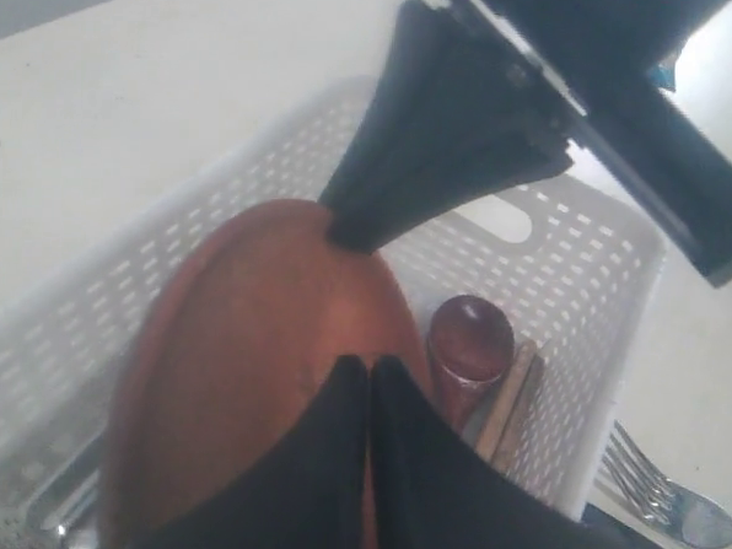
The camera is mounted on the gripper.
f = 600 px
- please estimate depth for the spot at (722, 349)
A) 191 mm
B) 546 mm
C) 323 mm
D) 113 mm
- C
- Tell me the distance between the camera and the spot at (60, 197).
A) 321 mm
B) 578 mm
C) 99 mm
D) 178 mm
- A
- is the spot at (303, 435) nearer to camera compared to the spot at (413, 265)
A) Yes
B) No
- A
